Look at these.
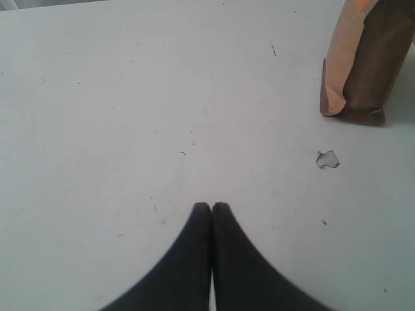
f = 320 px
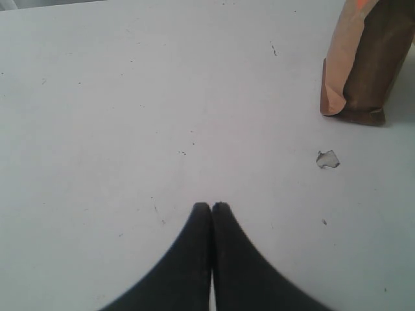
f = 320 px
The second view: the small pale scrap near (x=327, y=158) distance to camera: 30 centimetres
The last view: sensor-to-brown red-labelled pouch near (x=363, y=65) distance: 29 centimetres
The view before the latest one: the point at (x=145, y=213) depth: 27 centimetres
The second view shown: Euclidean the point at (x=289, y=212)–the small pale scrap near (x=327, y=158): 7 centimetres
